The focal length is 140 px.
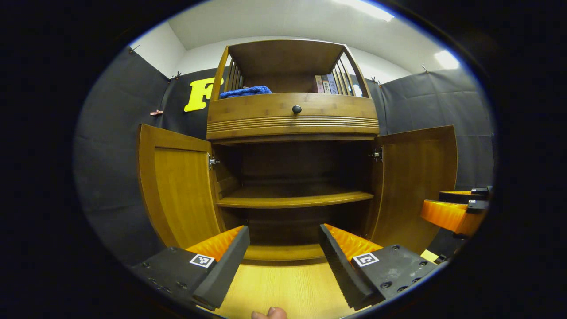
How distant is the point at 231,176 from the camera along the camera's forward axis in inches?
24.21

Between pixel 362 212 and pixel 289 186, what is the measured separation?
1.237 feet

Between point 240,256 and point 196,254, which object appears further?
point 240,256

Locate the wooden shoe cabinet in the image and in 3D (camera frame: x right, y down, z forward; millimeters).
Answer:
(292, 119), at (29, -143, 411)

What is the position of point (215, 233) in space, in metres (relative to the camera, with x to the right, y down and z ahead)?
(-0.211, 0.255, 0.351)

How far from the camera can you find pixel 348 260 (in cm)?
6.6

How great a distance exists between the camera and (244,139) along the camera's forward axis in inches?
16.53

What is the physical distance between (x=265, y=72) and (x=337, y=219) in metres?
1.183

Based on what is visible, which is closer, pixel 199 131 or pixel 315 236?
pixel 315 236

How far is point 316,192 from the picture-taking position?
528 mm

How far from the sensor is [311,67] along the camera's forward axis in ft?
2.289

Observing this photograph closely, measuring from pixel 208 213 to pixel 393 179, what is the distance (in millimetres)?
551

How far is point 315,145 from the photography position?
78.7 cm

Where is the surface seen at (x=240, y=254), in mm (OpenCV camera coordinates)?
(-40, 99, 102)

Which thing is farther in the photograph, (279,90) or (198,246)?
(279,90)

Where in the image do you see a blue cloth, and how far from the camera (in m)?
[246,91], 0.458 m

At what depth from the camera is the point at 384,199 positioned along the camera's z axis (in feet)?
1.167

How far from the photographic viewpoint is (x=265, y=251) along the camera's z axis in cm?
51.8

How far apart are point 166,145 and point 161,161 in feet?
0.110
